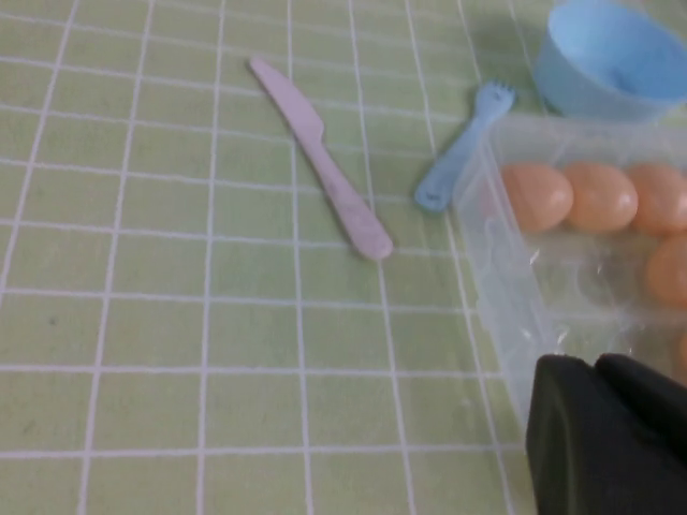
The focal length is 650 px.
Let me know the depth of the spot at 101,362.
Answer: Looks like 31.3 centimetres.
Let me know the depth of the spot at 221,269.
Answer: Looks like 35.4 centimetres.
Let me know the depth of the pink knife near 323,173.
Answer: Looks like 40.3 centimetres.
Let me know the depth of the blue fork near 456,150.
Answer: Looks like 43.7 centimetres.
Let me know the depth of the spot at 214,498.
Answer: Looks like 29.1 centimetres.
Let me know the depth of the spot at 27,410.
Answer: Looks like 29.5 centimetres.
